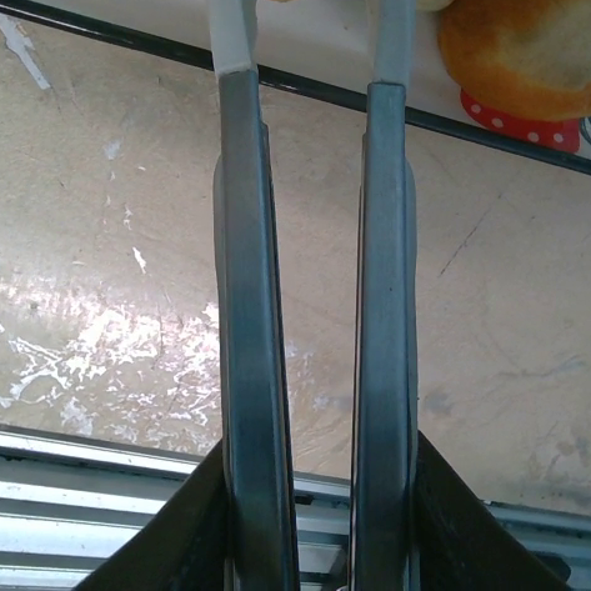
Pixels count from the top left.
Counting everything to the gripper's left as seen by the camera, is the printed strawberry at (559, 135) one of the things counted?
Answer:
no
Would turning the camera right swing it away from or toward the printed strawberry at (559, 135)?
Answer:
toward
